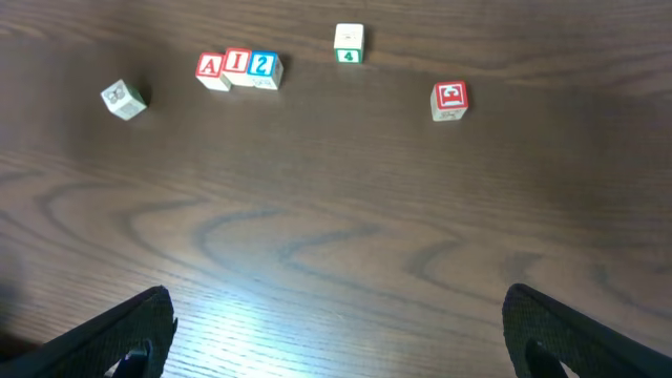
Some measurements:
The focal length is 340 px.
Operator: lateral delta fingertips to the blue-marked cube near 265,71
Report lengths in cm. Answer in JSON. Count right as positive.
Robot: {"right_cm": -7.7}
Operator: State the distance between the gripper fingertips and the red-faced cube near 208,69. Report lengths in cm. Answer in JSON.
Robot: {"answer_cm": 36.1}
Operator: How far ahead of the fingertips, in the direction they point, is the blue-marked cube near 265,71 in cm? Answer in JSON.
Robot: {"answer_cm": 31.9}
